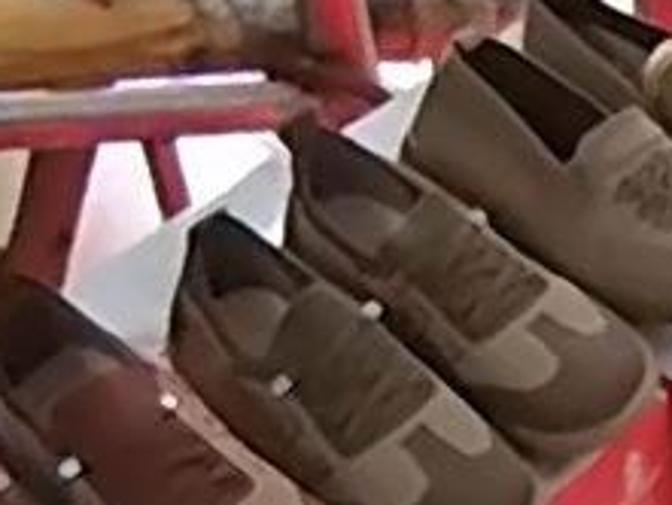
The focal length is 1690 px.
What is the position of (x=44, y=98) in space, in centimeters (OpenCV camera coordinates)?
(-19.1, -10.1, 114.3)

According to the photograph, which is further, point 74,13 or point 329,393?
point 74,13

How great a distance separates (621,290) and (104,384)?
279 millimetres

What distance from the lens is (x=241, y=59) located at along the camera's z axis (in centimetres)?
123.2

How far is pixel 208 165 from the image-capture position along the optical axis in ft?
3.846

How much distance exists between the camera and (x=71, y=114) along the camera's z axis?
3.779 feet

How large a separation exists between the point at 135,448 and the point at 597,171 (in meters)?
0.298

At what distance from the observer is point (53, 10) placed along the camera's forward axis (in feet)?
3.758

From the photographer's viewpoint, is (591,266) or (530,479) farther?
(591,266)

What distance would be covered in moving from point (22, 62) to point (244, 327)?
1.159ft

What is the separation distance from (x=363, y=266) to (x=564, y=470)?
0.143 metres

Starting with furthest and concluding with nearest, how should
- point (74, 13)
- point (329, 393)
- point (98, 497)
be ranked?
1. point (74, 13)
2. point (329, 393)
3. point (98, 497)

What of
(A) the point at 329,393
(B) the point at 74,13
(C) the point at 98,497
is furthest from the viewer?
(B) the point at 74,13

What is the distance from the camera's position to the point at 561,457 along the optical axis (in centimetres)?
79.4

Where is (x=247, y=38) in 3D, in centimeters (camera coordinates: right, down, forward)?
(-6.2, -15.3, 123.1)

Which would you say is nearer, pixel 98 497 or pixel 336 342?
pixel 98 497

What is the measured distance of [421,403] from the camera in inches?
30.83

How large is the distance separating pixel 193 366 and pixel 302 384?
0.238ft

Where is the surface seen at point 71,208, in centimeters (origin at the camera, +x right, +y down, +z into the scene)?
(-19.5, -3.2, 127.7)

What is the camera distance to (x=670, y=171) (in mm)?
854

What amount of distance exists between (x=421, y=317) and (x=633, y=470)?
0.430 feet

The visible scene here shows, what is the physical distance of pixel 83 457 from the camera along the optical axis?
27.68 inches

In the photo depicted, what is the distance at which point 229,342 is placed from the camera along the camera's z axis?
2.741ft
